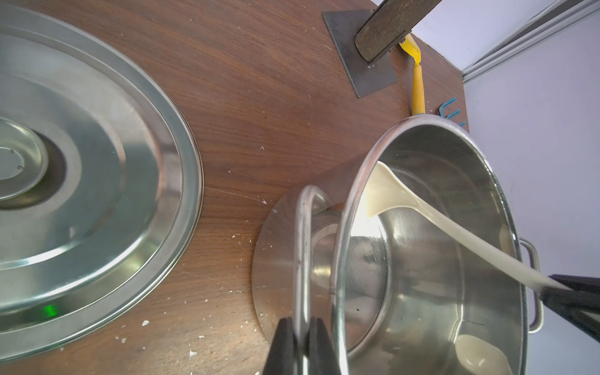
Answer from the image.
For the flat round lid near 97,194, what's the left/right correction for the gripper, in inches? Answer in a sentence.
The side-to-side move that centers the gripper on the flat round lid near 97,194 is 7 inches left.
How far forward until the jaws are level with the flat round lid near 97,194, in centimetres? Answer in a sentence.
Along the gripper's pointing direction, the flat round lid near 97,194 lies ahead of the fingertips by 11 centimetres.
